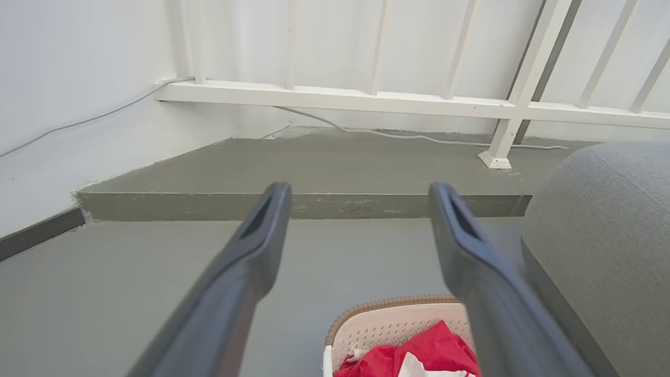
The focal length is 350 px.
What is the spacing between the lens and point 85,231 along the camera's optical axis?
0.725m

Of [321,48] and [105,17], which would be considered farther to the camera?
[321,48]

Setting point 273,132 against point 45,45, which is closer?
point 45,45

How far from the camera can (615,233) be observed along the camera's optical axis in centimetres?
48.4

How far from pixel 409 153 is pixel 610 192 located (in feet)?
1.752

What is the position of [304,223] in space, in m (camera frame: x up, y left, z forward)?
(-0.079, 0.071, 0.810)

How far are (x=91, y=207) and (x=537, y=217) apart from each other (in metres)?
0.896

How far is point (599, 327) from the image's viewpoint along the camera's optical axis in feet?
1.652

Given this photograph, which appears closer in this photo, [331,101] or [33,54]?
[33,54]

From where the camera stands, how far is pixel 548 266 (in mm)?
609

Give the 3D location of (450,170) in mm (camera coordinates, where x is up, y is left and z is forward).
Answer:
(49, -312, 928)

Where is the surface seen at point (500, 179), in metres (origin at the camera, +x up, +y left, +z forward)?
(0.024, -0.444, 0.918)

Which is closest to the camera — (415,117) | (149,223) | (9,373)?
(9,373)

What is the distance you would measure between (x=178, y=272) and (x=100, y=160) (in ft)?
0.941

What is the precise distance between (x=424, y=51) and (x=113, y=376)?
1.008m

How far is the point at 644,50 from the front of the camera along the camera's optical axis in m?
0.877

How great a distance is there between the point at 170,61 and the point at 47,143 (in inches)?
10.83

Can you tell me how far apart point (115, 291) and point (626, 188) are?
0.853m

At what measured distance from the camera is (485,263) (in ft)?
0.242

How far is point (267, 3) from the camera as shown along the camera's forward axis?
83.7 centimetres

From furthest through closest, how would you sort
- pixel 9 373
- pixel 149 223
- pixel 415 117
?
pixel 415 117 > pixel 149 223 > pixel 9 373

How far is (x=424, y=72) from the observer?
102.1cm

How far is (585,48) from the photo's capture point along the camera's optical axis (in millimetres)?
981
